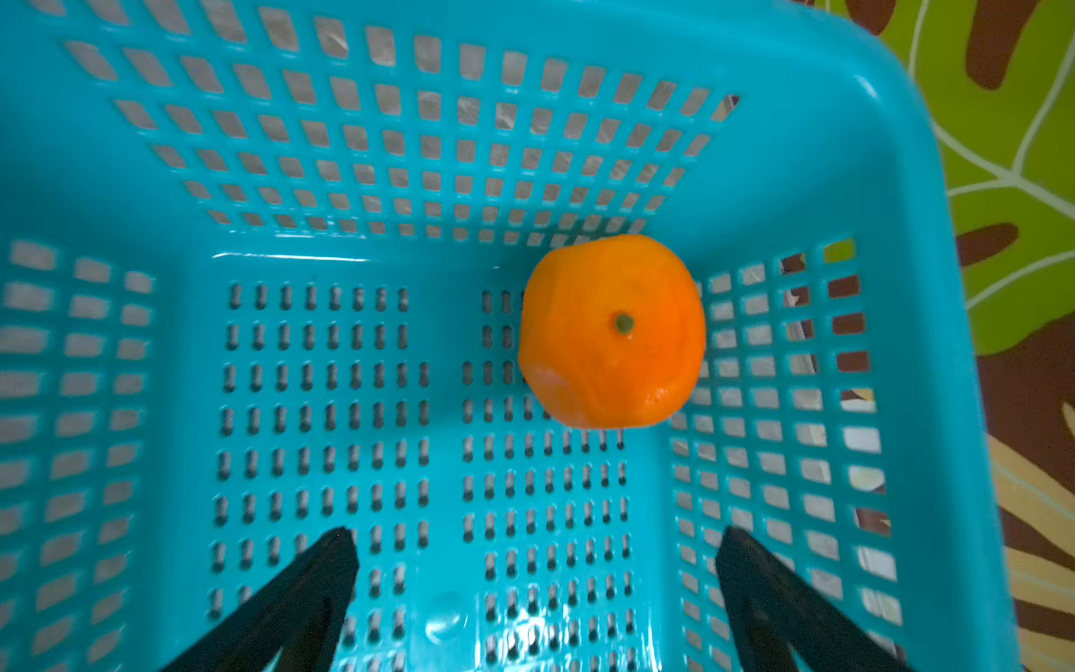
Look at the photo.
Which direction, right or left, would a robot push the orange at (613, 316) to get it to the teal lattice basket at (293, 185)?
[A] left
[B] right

[A]

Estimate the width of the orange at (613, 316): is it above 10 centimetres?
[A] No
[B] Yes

[A]

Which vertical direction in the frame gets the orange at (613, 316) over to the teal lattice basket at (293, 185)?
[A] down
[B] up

[B]

